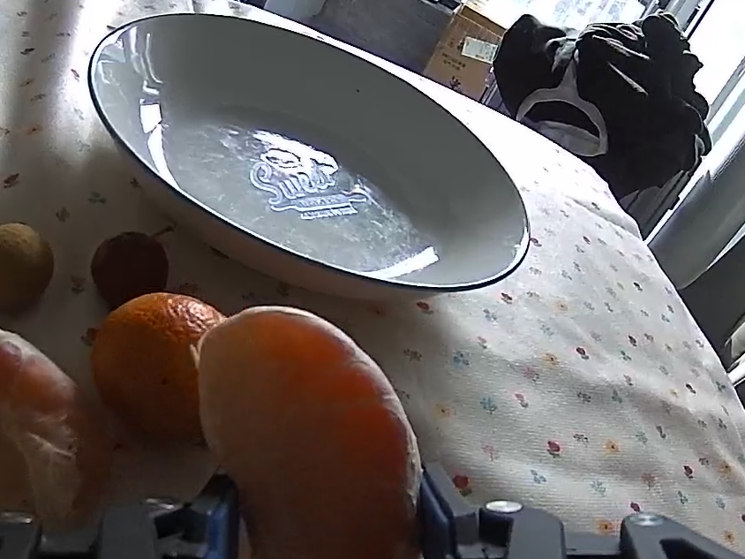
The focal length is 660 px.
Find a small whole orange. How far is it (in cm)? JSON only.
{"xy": [143, 347], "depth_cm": 15.9}
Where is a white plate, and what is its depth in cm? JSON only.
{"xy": [304, 160], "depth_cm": 31.7}
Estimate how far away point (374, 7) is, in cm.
257.0
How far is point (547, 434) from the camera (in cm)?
25.6
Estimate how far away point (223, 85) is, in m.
0.32
